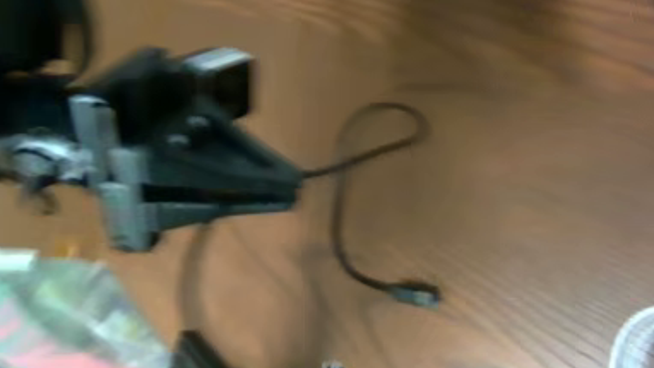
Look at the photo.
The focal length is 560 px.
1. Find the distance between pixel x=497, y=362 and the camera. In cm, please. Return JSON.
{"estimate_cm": 38.4}
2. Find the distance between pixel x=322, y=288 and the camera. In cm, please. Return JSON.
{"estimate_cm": 52.1}
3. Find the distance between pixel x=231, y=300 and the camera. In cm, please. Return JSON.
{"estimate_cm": 62.9}
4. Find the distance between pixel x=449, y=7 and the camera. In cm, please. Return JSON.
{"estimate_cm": 45.7}
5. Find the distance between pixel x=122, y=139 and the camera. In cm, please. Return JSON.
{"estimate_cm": 27.1}
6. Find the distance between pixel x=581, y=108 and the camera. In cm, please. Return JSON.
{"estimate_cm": 36.8}
